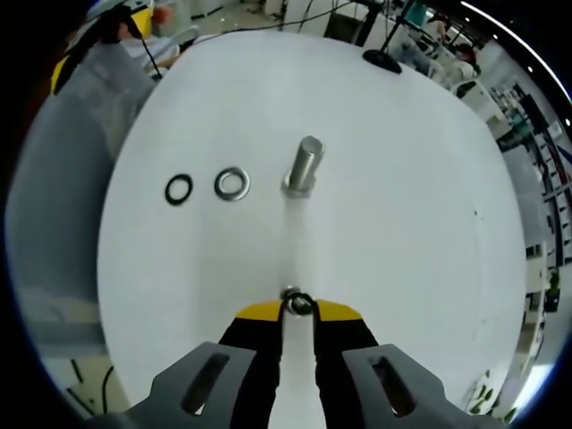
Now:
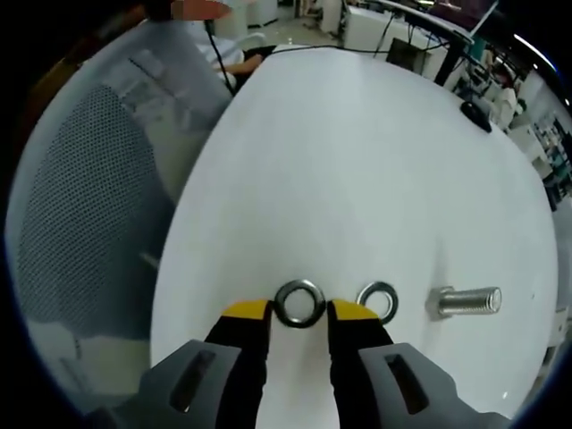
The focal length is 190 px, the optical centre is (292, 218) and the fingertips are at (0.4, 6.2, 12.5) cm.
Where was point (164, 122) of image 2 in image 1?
[110, 118]
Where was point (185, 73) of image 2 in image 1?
[124, 77]
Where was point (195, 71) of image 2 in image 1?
[131, 74]
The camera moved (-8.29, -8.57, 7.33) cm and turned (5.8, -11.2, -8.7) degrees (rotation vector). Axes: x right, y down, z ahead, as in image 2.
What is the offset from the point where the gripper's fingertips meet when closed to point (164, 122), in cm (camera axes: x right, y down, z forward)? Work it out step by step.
Same point in image 1: (110, 118)
Lens distortion: too large to triangulate
Estimated depth ≈ 16.5 cm
Right of the camera ≈ -15.2 cm
Down from the camera ≈ -11.3 cm
From the fingertips = (right, down, depth) − fingertips = (-15.2, -11.3, 16.5) − (0.4, 6.2, 12.5) = (-15.6, -17.5, 4.0) cm
Between the fingers? no
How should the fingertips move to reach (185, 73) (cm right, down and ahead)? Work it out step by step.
Same point in image 1: (124, 77)
Lens distortion: too large to triangulate
Estimated depth ≈ 14.4 cm
Right of the camera ≈ -12.3 cm
Down from the camera ≈ -16.7 cm
From the fingertips = (right, down, depth) − fingertips = (-12.3, -16.7, 14.4) − (0.4, 6.2, 12.5) = (-12.7, -22.9, 1.9) cm
Between the fingers? no
